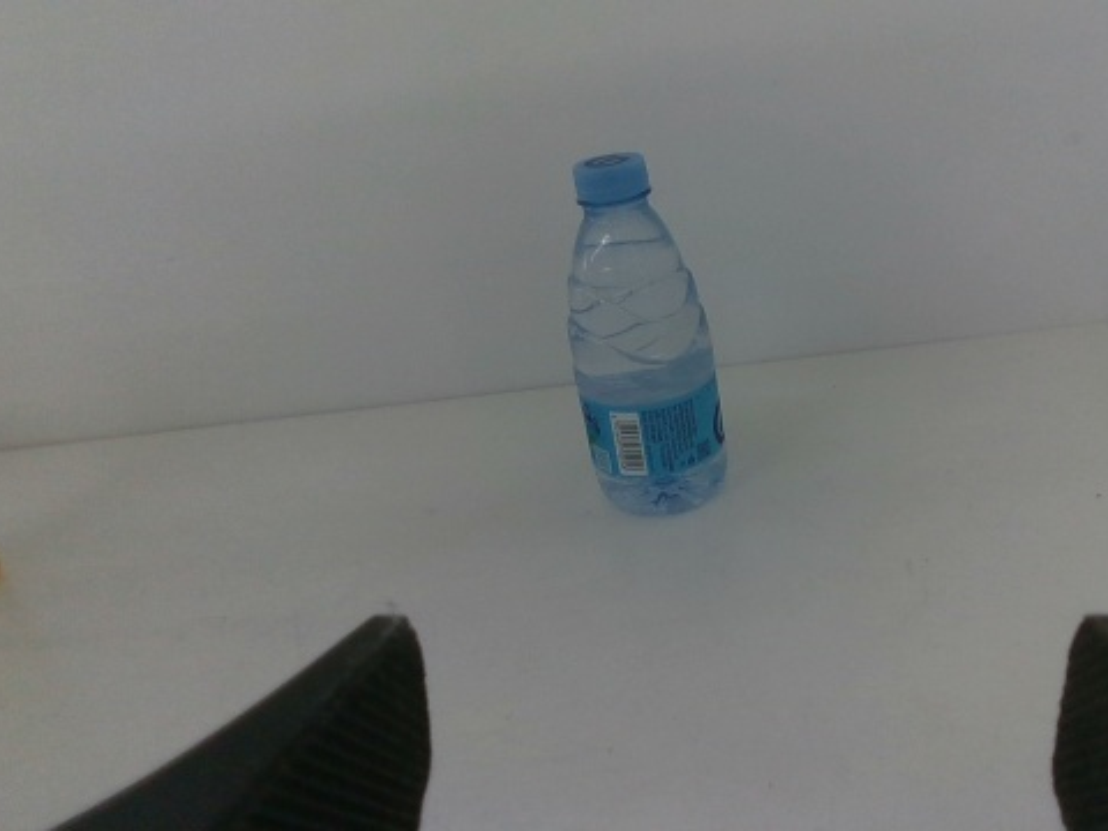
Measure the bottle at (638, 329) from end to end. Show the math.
Real size ≈ 16.5 cm
Edges: (609, 154), (669, 514)
Size in pixels = √((669 - 609)² + (514 - 154)²) = 365 px
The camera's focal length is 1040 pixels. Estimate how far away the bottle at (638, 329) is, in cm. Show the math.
Depth = focal length · real size / size in pixels = 1040 · 16.5 / 365 = 47.0 cm
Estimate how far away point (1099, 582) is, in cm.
40.4
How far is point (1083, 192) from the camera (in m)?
0.588
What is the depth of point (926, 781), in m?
0.328
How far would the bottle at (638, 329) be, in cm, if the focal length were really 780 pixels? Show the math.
Depth = focal length · real size / size in pixels = 780 · 16.5 / 365 = 35.3 cm
